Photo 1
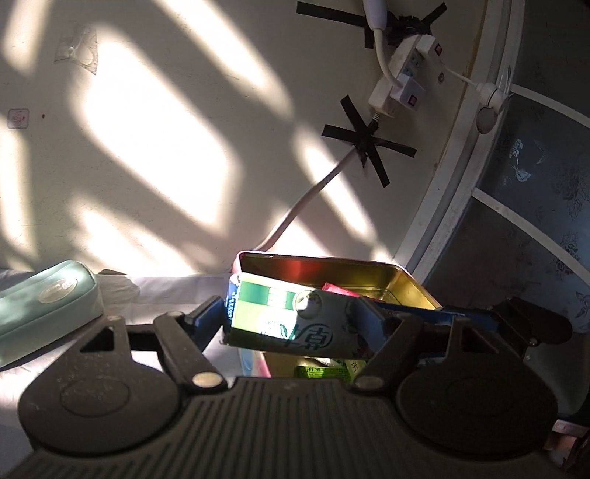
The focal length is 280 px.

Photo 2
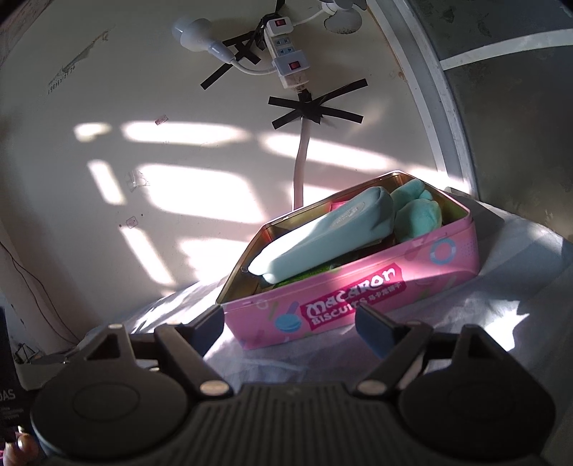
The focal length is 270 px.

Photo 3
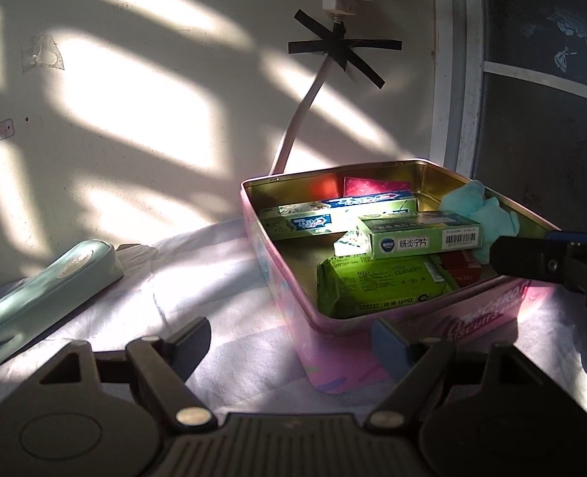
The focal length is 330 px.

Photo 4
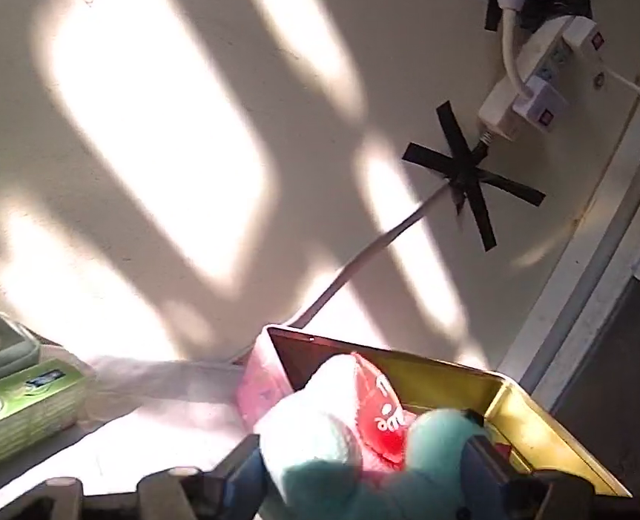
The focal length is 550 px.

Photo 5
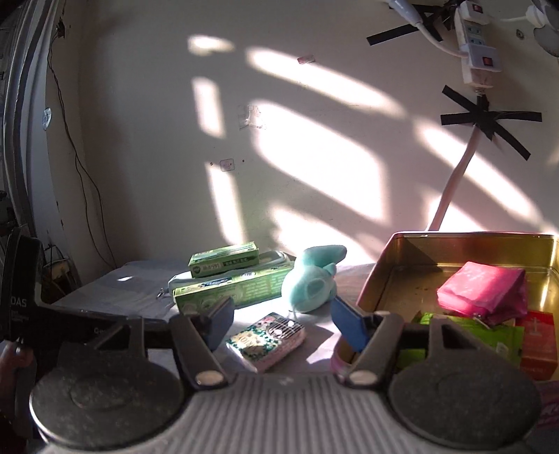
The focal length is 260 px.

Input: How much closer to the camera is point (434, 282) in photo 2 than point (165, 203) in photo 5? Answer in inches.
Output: 13.9 in
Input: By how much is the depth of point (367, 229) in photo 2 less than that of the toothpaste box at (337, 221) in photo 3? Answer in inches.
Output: 4.1 in
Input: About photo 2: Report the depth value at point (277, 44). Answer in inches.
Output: ~16.5 in
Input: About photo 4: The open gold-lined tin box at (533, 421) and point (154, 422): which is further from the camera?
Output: the open gold-lined tin box at (533, 421)
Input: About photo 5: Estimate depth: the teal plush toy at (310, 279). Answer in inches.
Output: ~12.1 in
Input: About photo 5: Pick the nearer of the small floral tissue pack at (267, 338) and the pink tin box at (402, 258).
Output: the small floral tissue pack
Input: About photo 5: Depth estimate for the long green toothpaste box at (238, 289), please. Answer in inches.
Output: ~14.8 in
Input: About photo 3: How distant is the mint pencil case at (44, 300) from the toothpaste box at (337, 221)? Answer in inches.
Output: ~13.6 in
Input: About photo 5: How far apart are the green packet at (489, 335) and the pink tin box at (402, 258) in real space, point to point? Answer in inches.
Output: ~9.5 in
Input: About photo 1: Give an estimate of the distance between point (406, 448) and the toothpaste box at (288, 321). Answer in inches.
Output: ~3.8 in
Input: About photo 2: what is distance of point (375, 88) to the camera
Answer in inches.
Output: ~19.8 in
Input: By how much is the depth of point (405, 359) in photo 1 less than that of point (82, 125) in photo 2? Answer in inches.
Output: 15.6 in
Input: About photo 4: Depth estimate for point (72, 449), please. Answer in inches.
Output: ~12.5 in
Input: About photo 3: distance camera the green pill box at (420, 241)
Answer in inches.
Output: ~11.5 in
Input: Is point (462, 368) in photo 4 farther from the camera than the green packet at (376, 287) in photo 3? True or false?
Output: true
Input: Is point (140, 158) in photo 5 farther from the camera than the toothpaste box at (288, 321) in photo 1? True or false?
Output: true
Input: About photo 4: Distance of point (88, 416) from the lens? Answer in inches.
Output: ~14.1 in
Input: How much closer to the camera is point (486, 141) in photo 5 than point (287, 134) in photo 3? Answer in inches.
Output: 6.2 in
